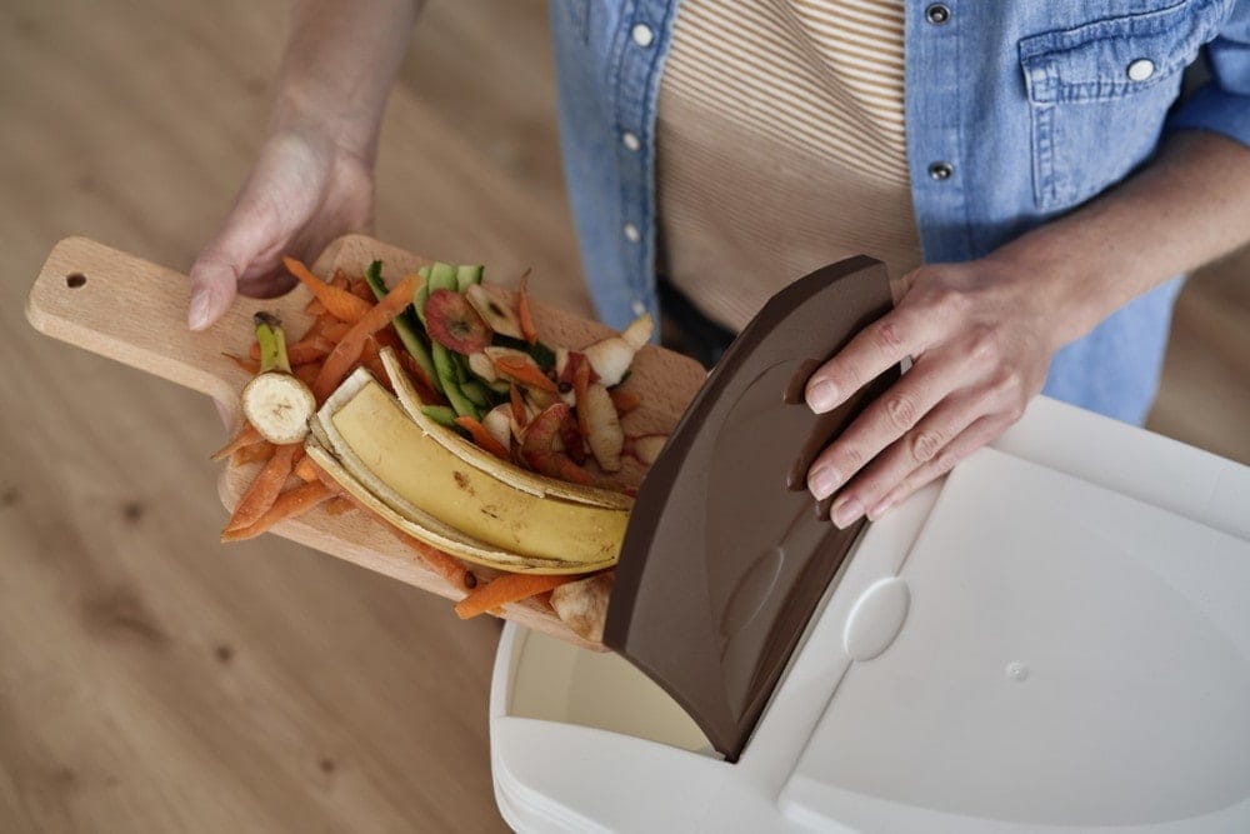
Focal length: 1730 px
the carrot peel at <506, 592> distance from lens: 857 millimeters
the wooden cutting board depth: 936 millimeters
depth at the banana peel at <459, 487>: 872 millimeters
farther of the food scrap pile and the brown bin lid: the food scrap pile
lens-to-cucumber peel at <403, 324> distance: 920 millimeters
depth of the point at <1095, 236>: 906 millimeters
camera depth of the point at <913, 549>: 810 millimeters
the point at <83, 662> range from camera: 1123 millimeters
